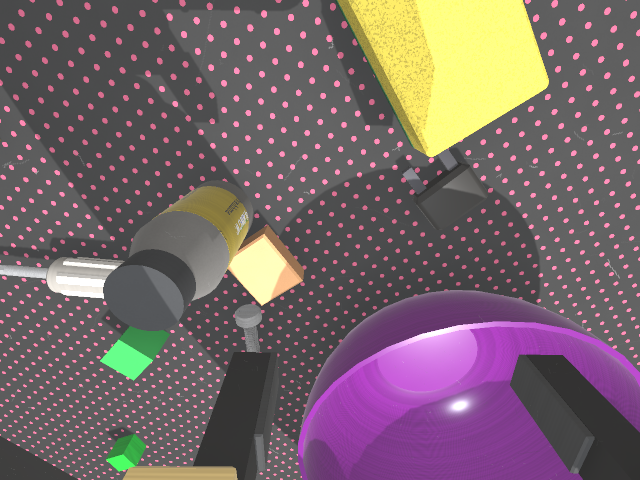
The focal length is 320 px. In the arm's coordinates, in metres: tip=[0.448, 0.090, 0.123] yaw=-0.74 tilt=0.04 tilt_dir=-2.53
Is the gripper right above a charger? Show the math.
Charger: at (447, 191)
Spot straight below the gripper: (360, 233)
Offset right in the picture ≈ 0.048 m
Offset up in the picture ≈ 0.035 m
Picture right, in the arm's axes = (cos(yaw), sin(yaw)) = (cos(-0.74), sin(-0.74)) = (0.738, -0.674)
Picture up, in the arm's axes = (-sin(yaw), cos(yaw)) = (0.674, 0.738)
Move = offset right * picture right + offset up * picture up = 0.048 * (0.738, -0.674) + 0.035 * (0.674, 0.738) = (0.059, -0.007) m
Target = tip + move = (0.448, 0.090) + (0.059, -0.007) = (0.507, 0.083) m
Length of the move = sqrt(0.059^2 + (-0.007)^2) = 0.059 m
Lined up (within 0.02 m)? 0.059 >= 0.02, so no
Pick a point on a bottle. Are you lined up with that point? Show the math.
Bottle: at (179, 256)
Spot straight below the gripper: (360, 233)
Offset right in the picture ≈ -0.084 m
Offset up in the picture ≈ 0.026 m, after correcting for the viewing angle (in raw pixels, the point is below the landing spot)
Picture right, in the arm's axes = (cos(yaw), sin(yaw)) = (cos(-0.74), sin(-0.74)) = (0.738, -0.674)
Picture up, in the arm's axes = (-sin(yaw), cos(yaw)) = (0.674, 0.738)
Move = offset right * picture right + offset up * picture up = -0.084 * (0.738, -0.674) + 0.026 * (0.674, 0.738) = (-0.044, 0.076) m
Target = tip + move = (0.448, 0.090) + (-0.044, 0.076) = (0.404, 0.166) m
Length of the move = sqrt((-0.044)^2 + 0.076^2) = 0.088 m
Lined up (within 0.02 m)? 0.088 >= 0.02, so no
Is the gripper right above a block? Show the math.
Block: at (265, 266)
Spot straight below the gripper: (360, 233)
Offset right in the picture ≈ -0.063 m
Offset up in the picture ≈ -0.016 m
Picture right, in the arm's axes = (cos(yaw), sin(yaw)) = (cos(-0.74), sin(-0.74)) = (0.738, -0.674)
Picture up, in the arm's axes = (-sin(yaw), cos(yaw)) = (0.674, 0.738)
Move = offset right * picture right + offset up * picture up = -0.063 * (0.738, -0.674) + (-0.016) * (0.674, 0.738) = (-0.057, 0.031) m
Target = tip + move = (0.448, 0.090) + (-0.057, 0.031) = (0.391, 0.121) m
Length of the move = sqrt((-0.057)^2 + 0.031^2) = 0.065 m
Lined up (within 0.02 m)? 0.065 >= 0.02, so no
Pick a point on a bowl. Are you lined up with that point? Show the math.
Bowl: at (448, 392)
Spot straight below the gripper: (360, 233)
Offset right in the picture ≈ 0.082 m
Offset up in the picture ≈ -0.143 m
Picture right, in the arm's axes = (cos(yaw), sin(yaw)) = (cos(-0.74), sin(-0.74)) = (0.738, -0.674)
Picture up, in the arm's axes = (-sin(yaw), cos(yaw)) = (0.674, 0.738)
Move = offset right * picture right + offset up * picture up = 0.082 * (0.738, -0.674) + (-0.143) * (0.674, 0.738) = (-0.036, -0.161) m
Target = tip + move = (0.448, 0.090) + (-0.036, -0.161) = (0.412, -0.071) m
Length of the move = sqrt((-0.036)^2 + (-0.161)^2) = 0.165 m
Lined up (within 0.02 m)? 0.165 >= 0.02, so no
